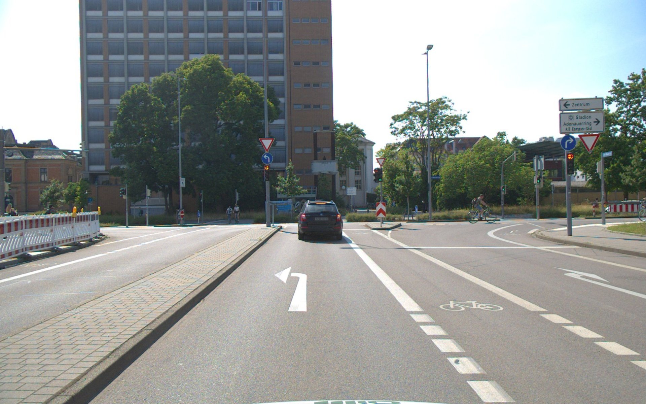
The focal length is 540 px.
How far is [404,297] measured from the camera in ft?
28.3

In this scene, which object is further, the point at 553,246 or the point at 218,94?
the point at 218,94

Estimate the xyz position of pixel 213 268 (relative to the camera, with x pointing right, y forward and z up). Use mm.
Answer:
(-2344, 11095, -1352)

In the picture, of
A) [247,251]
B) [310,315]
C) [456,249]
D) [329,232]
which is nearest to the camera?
[310,315]

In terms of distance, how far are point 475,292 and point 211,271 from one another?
16.1 ft

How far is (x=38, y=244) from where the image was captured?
53.8 feet

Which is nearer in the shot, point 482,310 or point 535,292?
point 482,310

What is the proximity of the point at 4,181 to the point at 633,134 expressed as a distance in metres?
62.8

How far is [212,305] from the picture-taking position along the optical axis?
304 inches

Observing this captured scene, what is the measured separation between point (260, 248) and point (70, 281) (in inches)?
270

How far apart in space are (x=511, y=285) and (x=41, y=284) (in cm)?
885

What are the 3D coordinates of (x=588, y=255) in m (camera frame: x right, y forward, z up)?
(7.34, 15.35, -1.51)

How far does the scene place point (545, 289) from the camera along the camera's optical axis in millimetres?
9402

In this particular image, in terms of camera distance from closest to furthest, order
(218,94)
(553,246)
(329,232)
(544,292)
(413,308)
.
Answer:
1. (413,308)
2. (544,292)
3. (553,246)
4. (329,232)
5. (218,94)

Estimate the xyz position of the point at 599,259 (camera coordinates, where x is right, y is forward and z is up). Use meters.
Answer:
(7.12, 14.26, -1.51)

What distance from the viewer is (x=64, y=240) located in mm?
18531

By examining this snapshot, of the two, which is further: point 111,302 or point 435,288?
point 435,288

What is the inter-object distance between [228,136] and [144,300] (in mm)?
61729

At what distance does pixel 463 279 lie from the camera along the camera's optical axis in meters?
10.5

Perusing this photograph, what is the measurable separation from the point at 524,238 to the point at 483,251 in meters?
6.23

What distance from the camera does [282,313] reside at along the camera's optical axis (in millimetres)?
7365

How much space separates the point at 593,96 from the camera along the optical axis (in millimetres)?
21639

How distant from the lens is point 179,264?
462 inches
